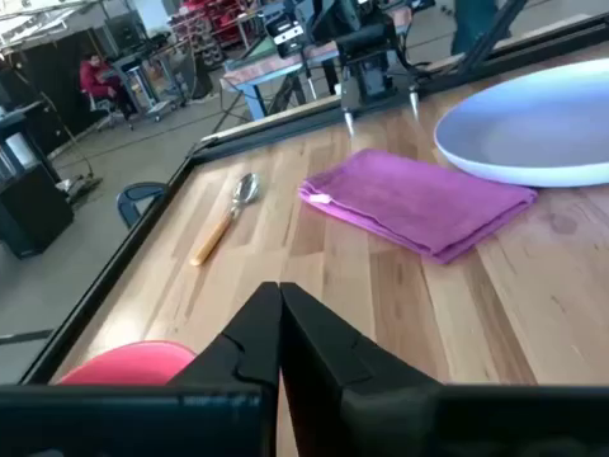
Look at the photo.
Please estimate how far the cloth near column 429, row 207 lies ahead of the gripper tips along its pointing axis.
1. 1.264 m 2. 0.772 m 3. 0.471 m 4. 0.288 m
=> 4
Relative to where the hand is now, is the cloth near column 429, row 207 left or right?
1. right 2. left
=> 1
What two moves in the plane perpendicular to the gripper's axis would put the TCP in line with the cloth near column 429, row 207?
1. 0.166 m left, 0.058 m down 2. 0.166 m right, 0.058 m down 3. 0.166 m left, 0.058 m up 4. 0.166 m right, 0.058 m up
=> 2
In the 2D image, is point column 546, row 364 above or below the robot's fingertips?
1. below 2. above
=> 1
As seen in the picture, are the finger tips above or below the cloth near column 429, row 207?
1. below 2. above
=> 1
